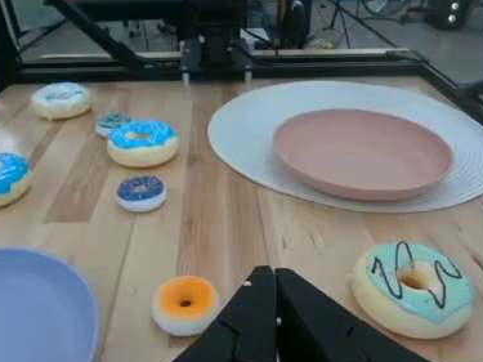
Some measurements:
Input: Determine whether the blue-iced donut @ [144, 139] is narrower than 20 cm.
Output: Yes
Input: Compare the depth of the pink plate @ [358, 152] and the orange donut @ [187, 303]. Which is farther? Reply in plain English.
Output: Between the pink plate @ [358, 152] and the orange donut @ [187, 303], the object deeper in the scene is the pink plate.
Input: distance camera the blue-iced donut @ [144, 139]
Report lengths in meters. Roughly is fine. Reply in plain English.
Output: The camera is separated from the blue-iced donut @ [144, 139] by 0.48 m.
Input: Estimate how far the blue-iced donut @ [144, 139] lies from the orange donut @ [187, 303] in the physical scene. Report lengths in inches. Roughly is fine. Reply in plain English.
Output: The straight-line distance between the orange donut @ [187, 303] and the blue-iced donut @ [144, 139] is 9 in.
